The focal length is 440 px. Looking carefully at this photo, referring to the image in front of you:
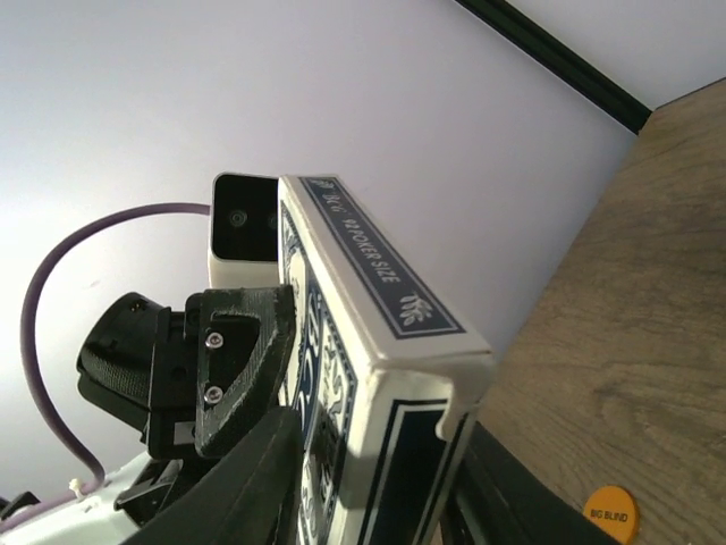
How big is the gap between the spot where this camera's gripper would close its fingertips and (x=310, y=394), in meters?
0.015

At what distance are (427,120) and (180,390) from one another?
0.605m

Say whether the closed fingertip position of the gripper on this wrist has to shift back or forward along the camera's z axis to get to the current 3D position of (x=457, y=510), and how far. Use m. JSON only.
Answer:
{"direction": "back", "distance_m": 0.019}

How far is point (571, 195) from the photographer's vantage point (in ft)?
2.360

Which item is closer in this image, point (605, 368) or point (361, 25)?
point (605, 368)

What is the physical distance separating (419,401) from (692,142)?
634 mm

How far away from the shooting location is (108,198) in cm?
63.3

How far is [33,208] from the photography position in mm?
622

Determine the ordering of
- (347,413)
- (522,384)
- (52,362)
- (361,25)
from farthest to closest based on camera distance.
(361,25) → (52,362) → (522,384) → (347,413)

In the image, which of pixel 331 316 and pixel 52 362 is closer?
pixel 331 316

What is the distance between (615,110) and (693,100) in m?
0.143

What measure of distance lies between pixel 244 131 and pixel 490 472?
66.7 cm

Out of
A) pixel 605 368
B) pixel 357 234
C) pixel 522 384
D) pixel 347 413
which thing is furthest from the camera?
pixel 522 384

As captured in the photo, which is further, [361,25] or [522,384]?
[361,25]

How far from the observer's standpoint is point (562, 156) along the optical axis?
71.6cm

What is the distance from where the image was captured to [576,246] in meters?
0.633

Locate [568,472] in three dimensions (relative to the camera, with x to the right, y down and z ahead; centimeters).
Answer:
(19.5, 18.7, 41.0)

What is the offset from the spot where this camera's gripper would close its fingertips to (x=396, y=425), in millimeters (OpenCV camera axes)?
(3, -13, -33)

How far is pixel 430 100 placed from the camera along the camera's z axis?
68.9 centimetres

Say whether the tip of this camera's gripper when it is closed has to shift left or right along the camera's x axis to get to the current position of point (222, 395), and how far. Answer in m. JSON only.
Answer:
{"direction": "left", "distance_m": 0.053}

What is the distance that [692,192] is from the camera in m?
0.478

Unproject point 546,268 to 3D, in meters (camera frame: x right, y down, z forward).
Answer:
(0.301, -0.006, 0.716)

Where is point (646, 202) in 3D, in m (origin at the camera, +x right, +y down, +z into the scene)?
(0.353, -0.086, 0.543)

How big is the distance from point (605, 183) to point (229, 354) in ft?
2.423

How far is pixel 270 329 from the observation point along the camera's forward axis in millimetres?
128

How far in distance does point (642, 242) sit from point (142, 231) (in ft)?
2.131

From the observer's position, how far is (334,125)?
0.672 m
